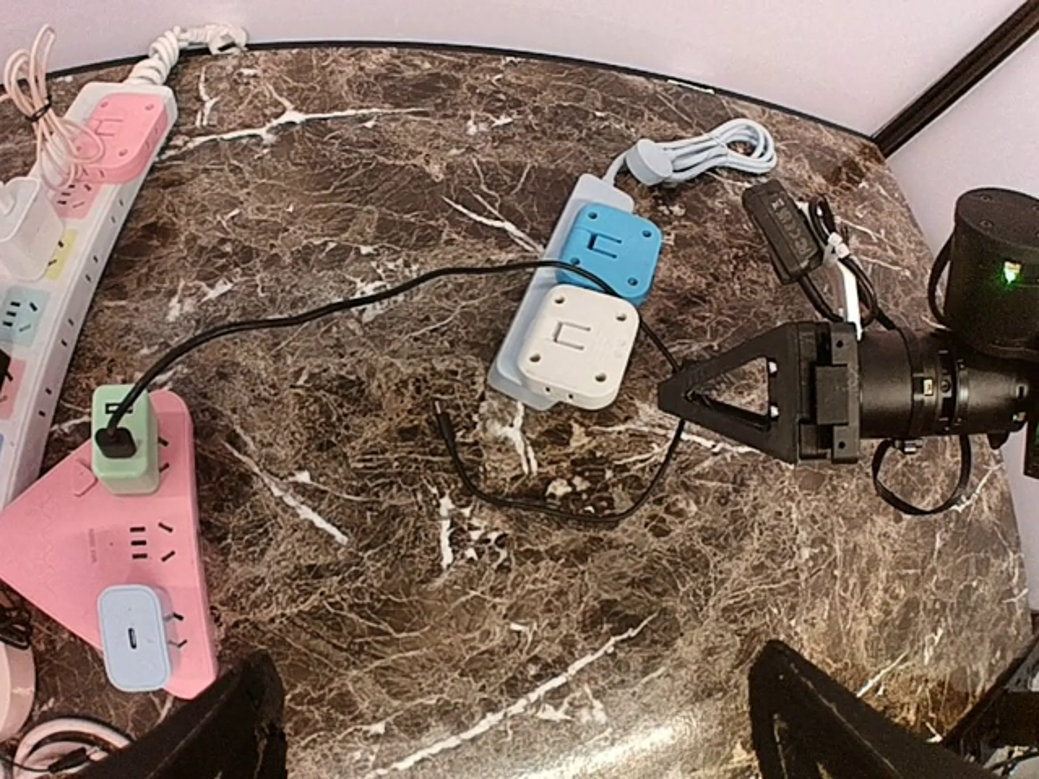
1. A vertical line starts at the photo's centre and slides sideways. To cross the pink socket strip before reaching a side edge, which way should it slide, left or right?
left
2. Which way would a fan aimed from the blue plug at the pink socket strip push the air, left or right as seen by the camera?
left
